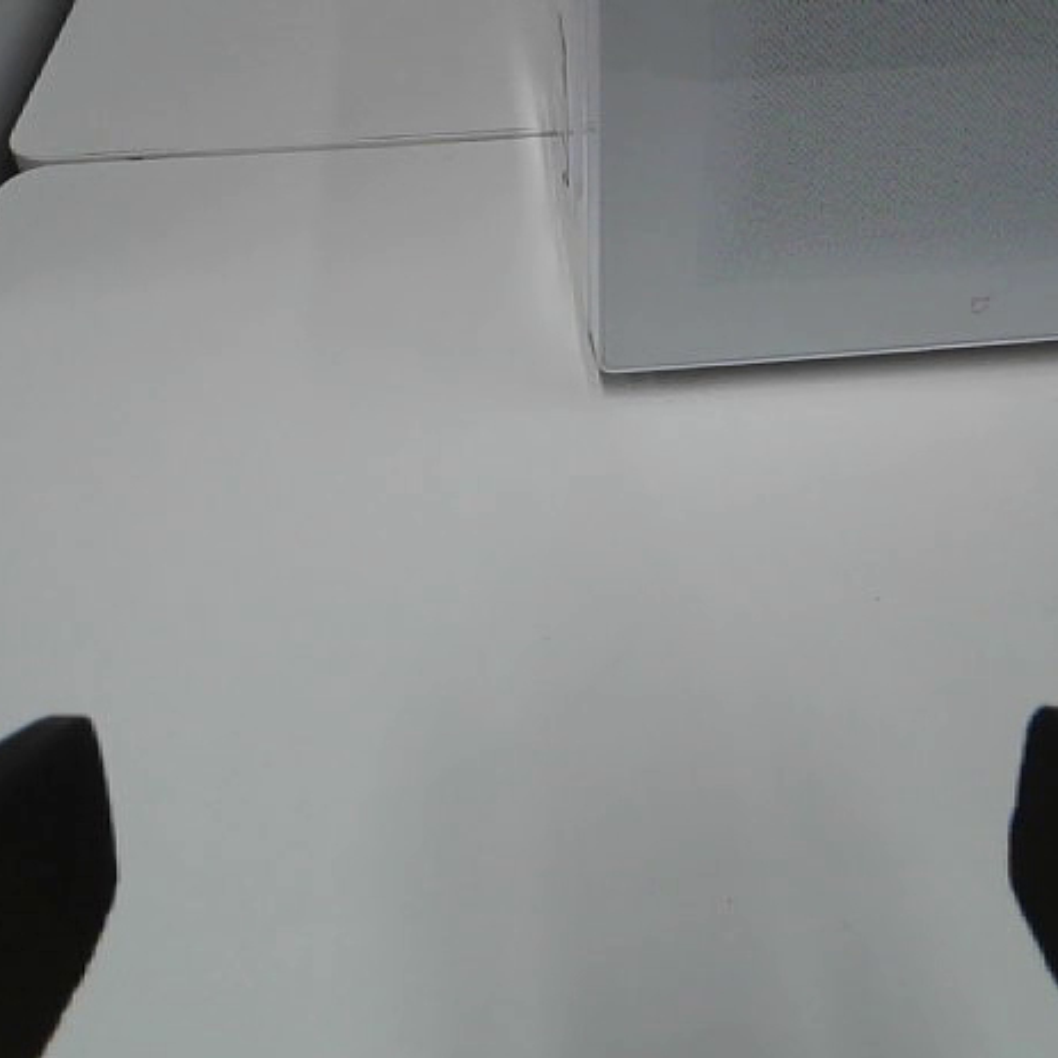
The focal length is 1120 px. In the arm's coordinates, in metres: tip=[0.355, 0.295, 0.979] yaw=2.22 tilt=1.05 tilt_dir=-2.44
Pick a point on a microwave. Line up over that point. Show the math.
Microwave: pixel (800, 177)
Where the gripper would land: below the image
Gap right in the image ≈ 0.085 m
Gap up in the image ≈ 0.339 m
Image right, in the arm's axes = (cos(yaw), sin(yaw)) = (cos(2.22), sin(2.22)) = (-0.605, 0.797)
Image up, in the arm's axes = (-sin(yaw), cos(yaw)) = (-0.797, -0.605)
Move = gap right · image right + gap up · image up = 0.085 · (-0.605, 0.797) + 0.339 · (-0.797, -0.605) = (-0.322, -0.137) m
Target = tip + move = (0.355, 0.295) + (-0.322, -0.137) = (0.033, 0.158) m
Distance to move = √((-0.322)² + (-0.137)²) = 0.350 m
Lined up to begin with (within 0.02 m)? 0.350 ≥ 0.02, so no
